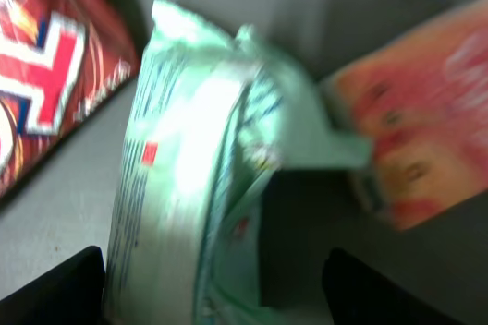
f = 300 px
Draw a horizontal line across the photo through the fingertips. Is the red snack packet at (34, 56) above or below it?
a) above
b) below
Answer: a
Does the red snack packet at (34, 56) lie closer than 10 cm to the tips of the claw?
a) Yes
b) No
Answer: a
